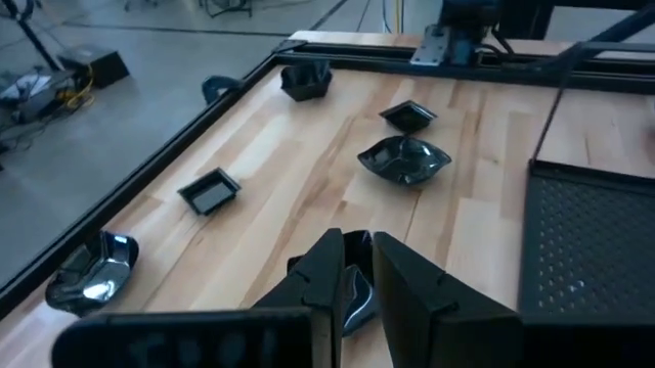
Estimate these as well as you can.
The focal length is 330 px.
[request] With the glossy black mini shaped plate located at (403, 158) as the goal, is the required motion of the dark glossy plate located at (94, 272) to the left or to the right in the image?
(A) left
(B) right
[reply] (B)
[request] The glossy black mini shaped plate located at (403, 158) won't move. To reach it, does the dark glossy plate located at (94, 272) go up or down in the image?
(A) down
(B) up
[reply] (B)
